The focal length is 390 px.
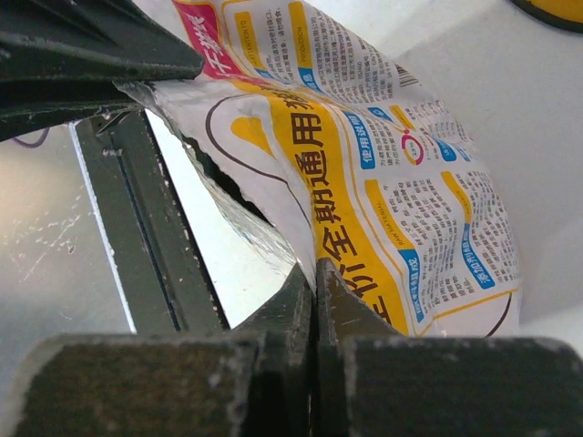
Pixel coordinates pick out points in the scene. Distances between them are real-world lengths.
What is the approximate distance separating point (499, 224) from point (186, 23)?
0.269 meters

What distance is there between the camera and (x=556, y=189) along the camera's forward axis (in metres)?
0.329

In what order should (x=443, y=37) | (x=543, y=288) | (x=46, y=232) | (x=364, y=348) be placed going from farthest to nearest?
(x=46, y=232)
(x=443, y=37)
(x=543, y=288)
(x=364, y=348)

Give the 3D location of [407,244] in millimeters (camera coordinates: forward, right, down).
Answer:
(211, 64, 14)

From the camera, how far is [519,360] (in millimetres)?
32

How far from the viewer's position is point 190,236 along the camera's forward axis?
0.497 meters

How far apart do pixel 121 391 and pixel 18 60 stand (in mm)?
131

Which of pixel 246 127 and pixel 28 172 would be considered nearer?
pixel 246 127

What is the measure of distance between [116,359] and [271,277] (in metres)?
0.406

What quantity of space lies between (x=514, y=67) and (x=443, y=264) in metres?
0.241

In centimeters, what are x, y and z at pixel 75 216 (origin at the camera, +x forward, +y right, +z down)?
(59.1, -31.5, -0.3)

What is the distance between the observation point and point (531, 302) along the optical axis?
0.324 meters

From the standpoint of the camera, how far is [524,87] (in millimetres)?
353

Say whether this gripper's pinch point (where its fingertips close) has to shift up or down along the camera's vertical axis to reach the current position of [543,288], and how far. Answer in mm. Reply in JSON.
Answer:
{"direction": "down", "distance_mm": 42}

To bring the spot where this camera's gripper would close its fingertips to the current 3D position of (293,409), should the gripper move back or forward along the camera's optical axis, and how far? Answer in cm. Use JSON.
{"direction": "back", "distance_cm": 9.2}

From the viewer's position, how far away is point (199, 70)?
0.570 ft

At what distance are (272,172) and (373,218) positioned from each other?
0.238ft

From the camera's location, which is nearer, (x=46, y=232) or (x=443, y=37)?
(x=443, y=37)

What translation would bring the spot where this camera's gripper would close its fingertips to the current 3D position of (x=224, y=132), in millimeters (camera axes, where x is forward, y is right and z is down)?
(7, -35, -52)

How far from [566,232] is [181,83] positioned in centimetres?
32.8

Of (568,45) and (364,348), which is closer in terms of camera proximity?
(364,348)

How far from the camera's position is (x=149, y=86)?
16.0 centimetres

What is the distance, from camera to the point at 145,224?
52.7 centimetres

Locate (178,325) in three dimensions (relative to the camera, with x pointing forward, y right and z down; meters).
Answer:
(0.482, -0.135, 0.129)

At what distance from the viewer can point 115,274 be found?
53.7 cm

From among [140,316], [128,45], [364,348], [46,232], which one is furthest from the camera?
[46,232]

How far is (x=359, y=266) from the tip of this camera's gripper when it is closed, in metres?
0.044
